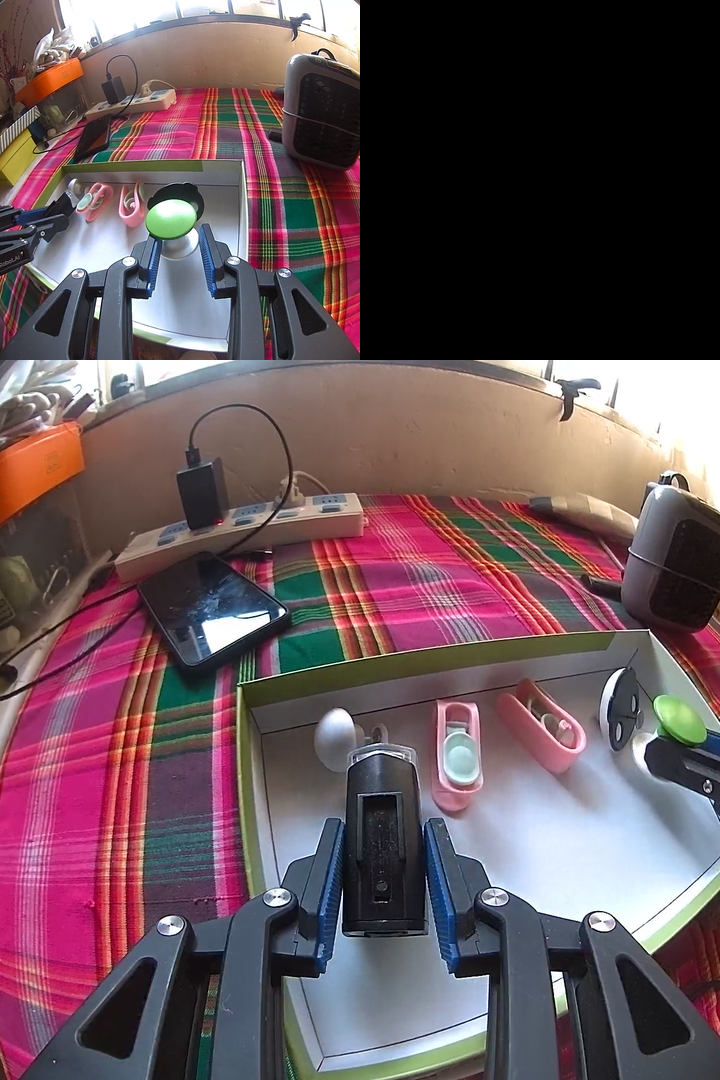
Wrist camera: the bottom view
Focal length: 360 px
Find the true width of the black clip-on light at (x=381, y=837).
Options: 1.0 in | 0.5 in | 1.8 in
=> 1.0 in
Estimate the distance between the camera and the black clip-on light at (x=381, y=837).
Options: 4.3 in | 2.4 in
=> 4.3 in
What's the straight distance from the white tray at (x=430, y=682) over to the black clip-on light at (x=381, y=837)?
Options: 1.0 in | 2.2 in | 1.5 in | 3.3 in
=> 3.3 in
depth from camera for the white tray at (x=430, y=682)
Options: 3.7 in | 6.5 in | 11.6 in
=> 6.5 in
